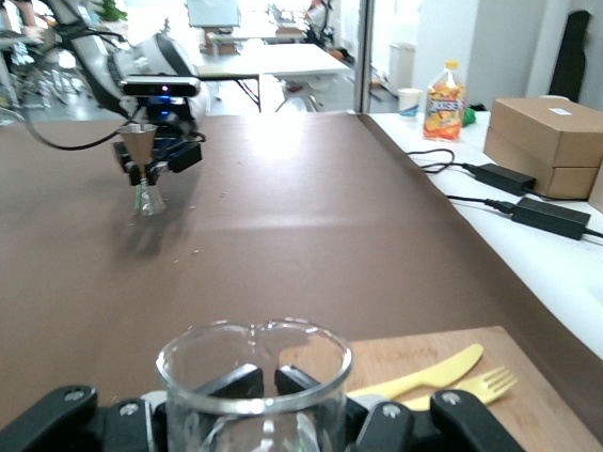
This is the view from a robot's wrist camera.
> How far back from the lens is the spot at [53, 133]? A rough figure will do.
~118 centimetres
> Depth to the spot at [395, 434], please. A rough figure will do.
~10 centimetres
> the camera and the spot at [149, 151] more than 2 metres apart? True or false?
False
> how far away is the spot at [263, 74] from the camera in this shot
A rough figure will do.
~230 centimetres
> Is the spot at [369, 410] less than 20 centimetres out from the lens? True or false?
True
